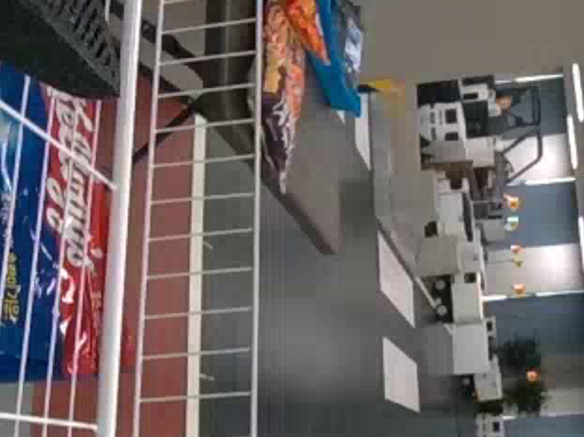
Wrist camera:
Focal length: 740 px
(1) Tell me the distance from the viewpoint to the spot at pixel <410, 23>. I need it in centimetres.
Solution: 231.7 cm
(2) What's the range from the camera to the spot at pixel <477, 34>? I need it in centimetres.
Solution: 236.0 cm
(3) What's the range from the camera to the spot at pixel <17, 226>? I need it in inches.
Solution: 18.4 in
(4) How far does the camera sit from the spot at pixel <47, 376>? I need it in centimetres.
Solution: 47.3 cm
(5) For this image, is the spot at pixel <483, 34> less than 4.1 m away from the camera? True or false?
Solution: true
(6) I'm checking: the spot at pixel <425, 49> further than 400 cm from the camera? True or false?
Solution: false
